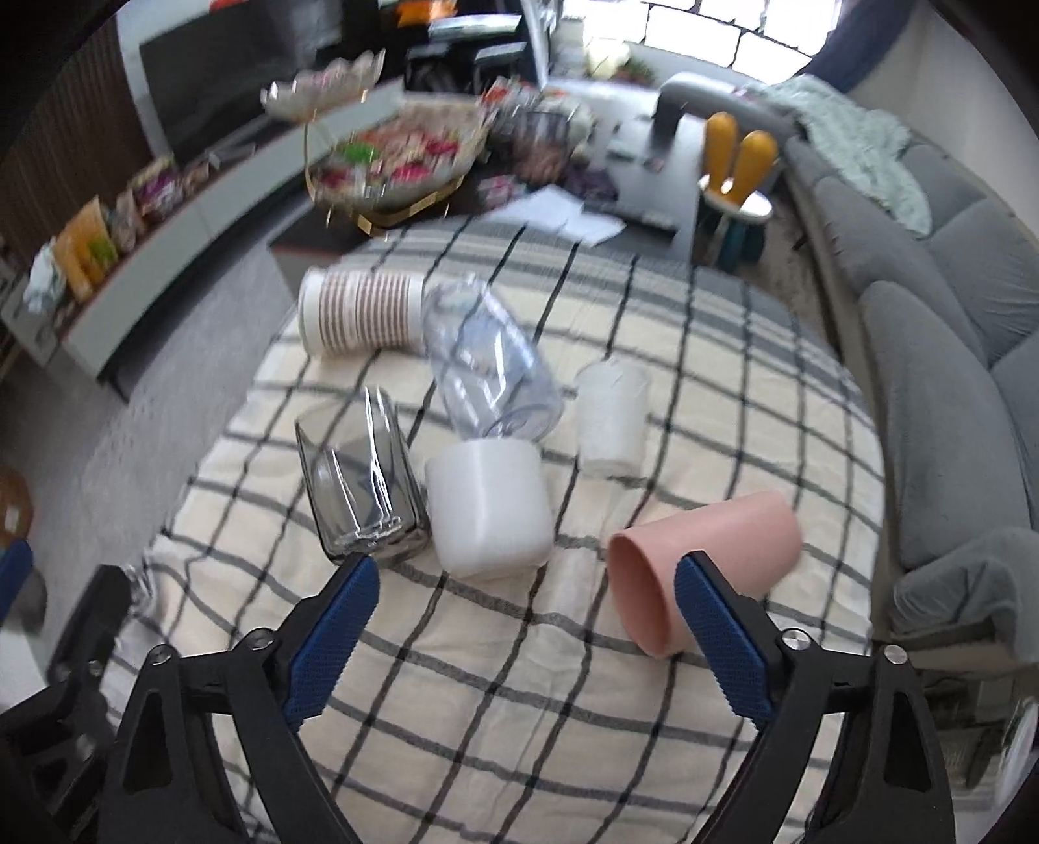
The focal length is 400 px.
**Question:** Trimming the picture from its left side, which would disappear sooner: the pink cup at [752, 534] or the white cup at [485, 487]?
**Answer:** the white cup

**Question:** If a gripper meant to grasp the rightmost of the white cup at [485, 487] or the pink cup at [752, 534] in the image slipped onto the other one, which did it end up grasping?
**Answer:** the white cup

